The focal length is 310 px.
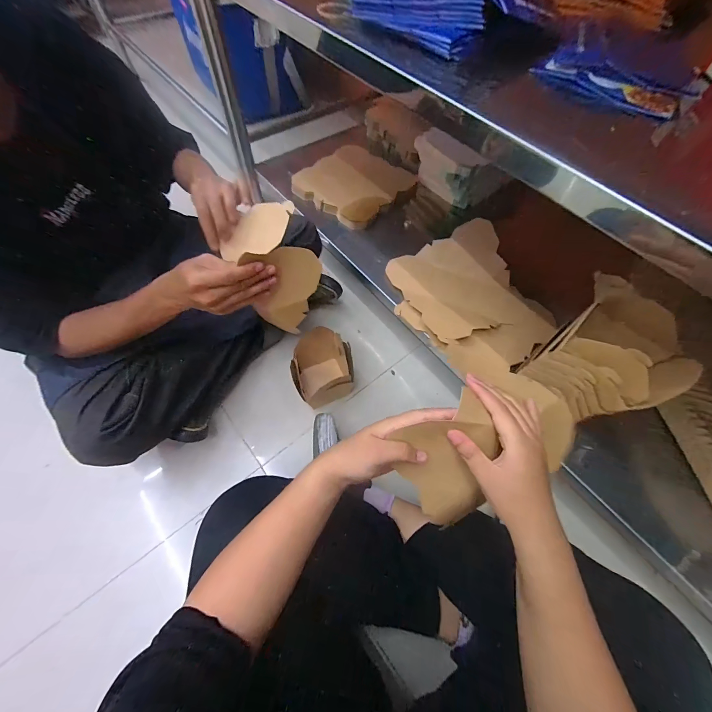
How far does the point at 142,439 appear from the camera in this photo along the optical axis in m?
0.47

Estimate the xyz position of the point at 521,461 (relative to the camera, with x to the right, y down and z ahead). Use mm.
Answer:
(151, 96, 284)

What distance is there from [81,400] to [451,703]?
2.168ft

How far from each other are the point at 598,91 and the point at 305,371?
1.892ft

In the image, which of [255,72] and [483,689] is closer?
[483,689]

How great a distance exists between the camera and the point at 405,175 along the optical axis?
0.79 m

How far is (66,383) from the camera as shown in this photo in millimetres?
454

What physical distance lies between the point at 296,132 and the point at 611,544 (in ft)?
4.05

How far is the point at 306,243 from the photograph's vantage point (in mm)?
614

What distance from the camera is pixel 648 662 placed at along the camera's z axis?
0.38 metres

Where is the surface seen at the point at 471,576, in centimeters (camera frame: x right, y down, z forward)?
(17.7, 33.8, 47.8)

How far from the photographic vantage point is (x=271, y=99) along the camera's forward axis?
103.6cm

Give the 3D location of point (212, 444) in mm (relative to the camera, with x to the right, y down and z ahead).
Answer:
(-277, 171, 604)

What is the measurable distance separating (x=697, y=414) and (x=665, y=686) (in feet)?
1.19

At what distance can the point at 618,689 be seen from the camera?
0.839 ft

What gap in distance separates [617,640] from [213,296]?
2.231 feet

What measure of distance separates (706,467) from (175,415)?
0.83 m

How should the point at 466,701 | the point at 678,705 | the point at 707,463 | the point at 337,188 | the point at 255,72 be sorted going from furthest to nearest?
the point at 255,72
the point at 337,188
the point at 707,463
the point at 466,701
the point at 678,705

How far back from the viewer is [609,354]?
347 millimetres

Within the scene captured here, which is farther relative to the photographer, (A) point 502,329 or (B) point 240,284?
(A) point 502,329

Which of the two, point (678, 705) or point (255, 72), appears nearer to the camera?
point (678, 705)

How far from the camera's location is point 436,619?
45.2cm

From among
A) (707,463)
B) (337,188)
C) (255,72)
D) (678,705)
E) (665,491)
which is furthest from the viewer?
(255,72)
